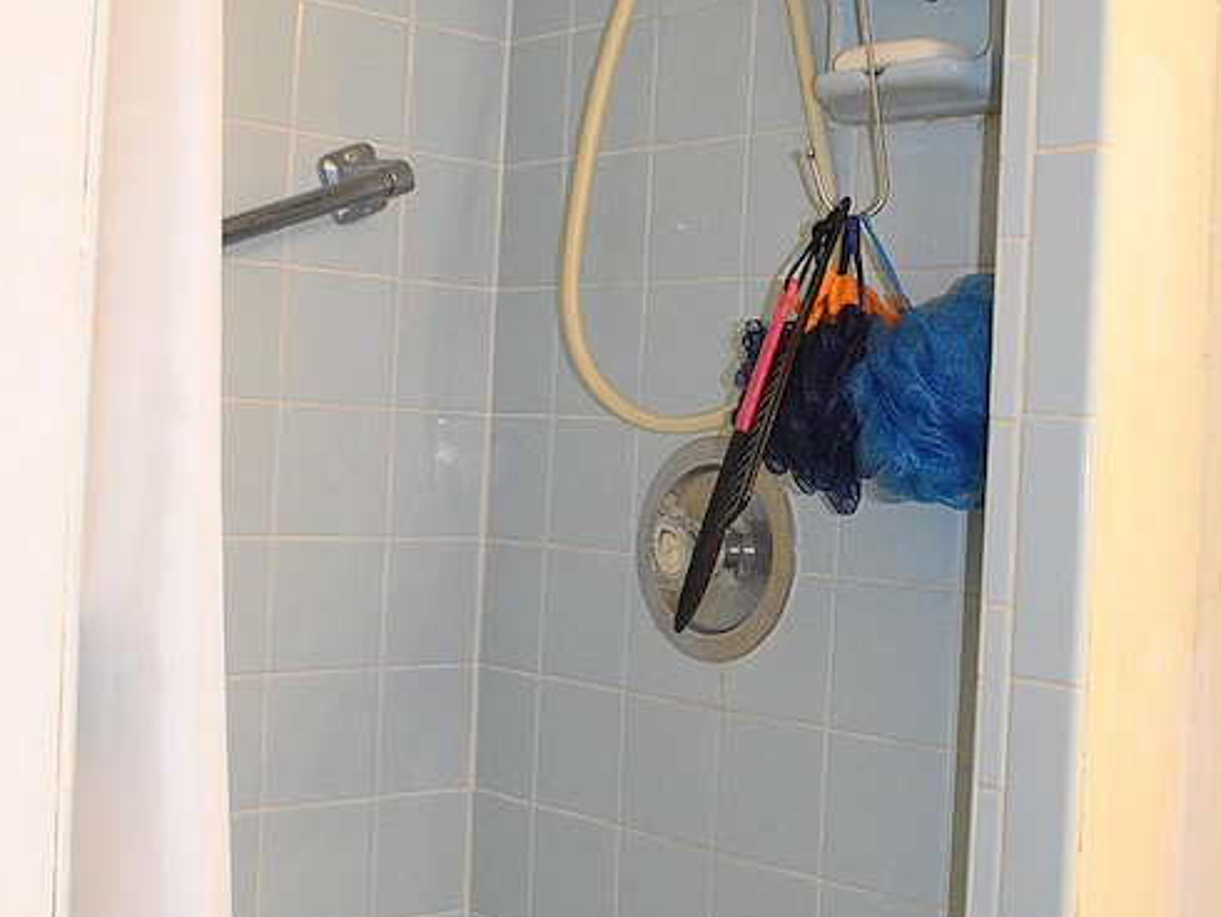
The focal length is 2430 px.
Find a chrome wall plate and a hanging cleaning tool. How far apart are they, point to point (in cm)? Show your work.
Chrome wall plate: at (738, 566), depth ~ 191.0 cm
Hanging cleaning tool: at (758, 407), depth ~ 177.3 cm
Difference across the image ~ 12.5 cm
Depth difference = 191.0 - 177.3 = 13.7 cm
Straight-line distance = sqrt(difference across the image**2 + depth difference**2) = sqrt(12.5**2 + 13.7**2) = 18.5 cm
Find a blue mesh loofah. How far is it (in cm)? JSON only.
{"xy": [928, 399], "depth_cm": 164.2}
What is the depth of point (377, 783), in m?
2.08
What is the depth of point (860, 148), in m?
1.86
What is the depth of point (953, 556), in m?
1.78
